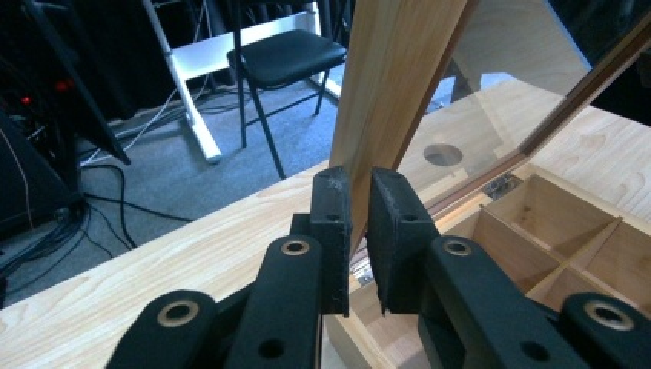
What's the z-distance of the spot at pixel [94, 163] from the camera? 1579 mm
quick check: the spot at pixel [254, 128] or the spot at pixel [74, 291] closer to cam? the spot at pixel [74, 291]
Need the closer of the spot at pixel [401, 209] and the spot at pixel [59, 108] to the camera. the spot at pixel [401, 209]
How far apart, point to point, are the spot at pixel [94, 163] and the spot at pixel [254, 128]? 775 mm
Distance, the spot at pixel [559, 186] to the spot at pixel [401, 209]? 267 mm
Determine whether the spot at pixel [559, 186] is positioned farther from the camera than the spot at pixel [238, 280]. True or false? false
Taking depth into account, what's the distance between the spot at pixel [59, 108] and the spot at pixel [238, 280]? 1669 mm
